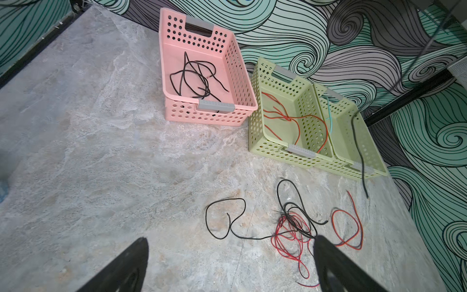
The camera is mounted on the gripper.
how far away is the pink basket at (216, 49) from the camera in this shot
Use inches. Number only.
21.1
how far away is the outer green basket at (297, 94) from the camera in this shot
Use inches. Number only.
23.3
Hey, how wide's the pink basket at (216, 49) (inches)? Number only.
8.7
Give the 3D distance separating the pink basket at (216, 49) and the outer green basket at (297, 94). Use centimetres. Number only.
31.8
